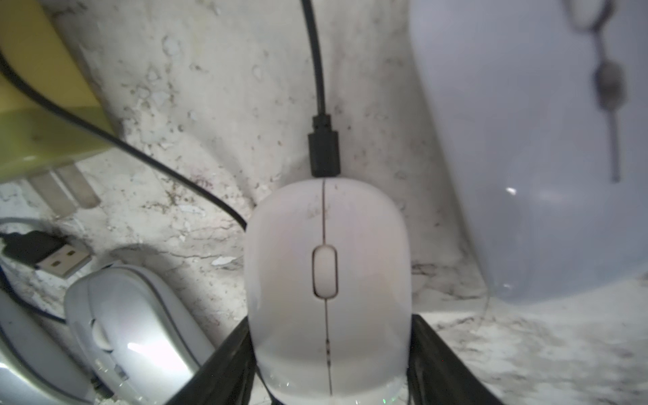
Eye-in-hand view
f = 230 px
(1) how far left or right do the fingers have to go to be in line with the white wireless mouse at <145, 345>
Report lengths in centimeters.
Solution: left: 8.1
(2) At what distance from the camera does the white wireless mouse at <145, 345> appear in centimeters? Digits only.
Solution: 10.0
